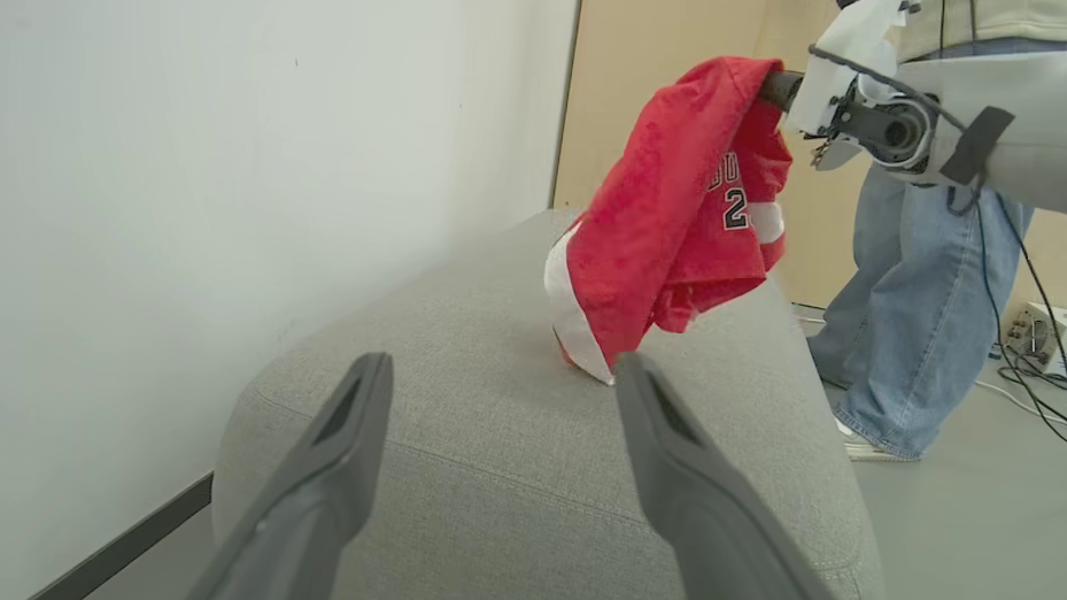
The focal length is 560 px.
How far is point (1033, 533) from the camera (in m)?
0.872
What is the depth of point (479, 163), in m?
1.440
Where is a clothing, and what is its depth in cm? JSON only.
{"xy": [898, 347], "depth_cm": 95.3}
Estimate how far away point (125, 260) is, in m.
0.623
